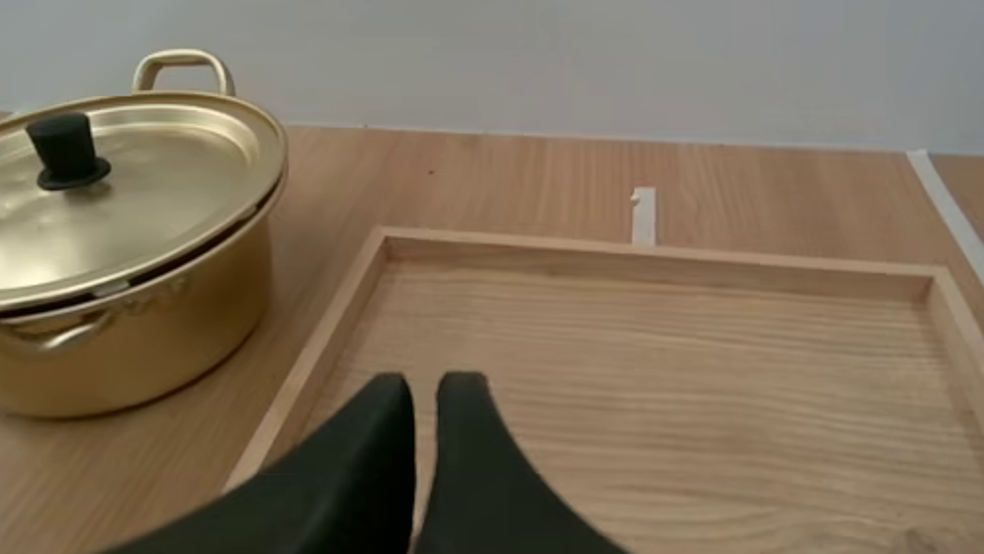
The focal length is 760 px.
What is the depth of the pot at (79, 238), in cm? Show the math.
Physical span ≈ 12.5 cm
Opposite edges: (29, 114), (153, 399)
Apparent span = √((153 - 29)² + (399 - 114)²) = 311 px
Depth = focal length × physical span / apparent span = 760 × 12.5 / 311 = 30.5 cm
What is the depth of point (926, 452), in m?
0.265
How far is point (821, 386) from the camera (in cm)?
29.4
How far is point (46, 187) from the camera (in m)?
0.304
